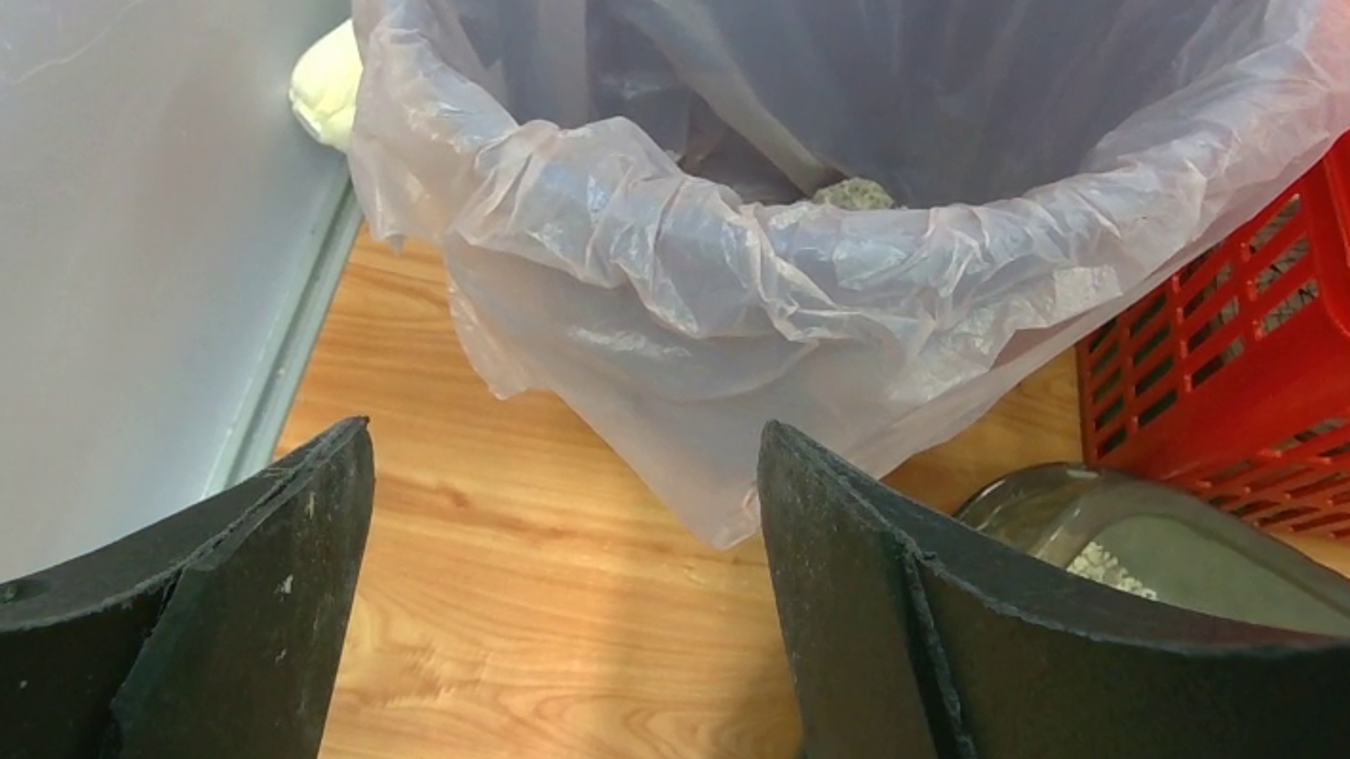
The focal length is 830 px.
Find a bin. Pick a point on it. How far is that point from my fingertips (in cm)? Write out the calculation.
Where the fingertips would meet: pixel (564, 439), depth: about 14.9 cm
Bin: pixel (742, 240), depth: about 16.4 cm
Ahead = object depth - fingertip depth = 16.4 - 14.9 = 1.5 cm
Right of the fingertips: about 3.5 cm
Down from the fingertips: about -3.8 cm
Distance = sqrt(ahead^2 + right^2 + down^2) = sqrt(1.5^2 + 3.5^2 + (-3.8)^2) = 5.4 cm
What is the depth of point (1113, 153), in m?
0.181
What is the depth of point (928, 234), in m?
0.161
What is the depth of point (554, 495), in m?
0.437
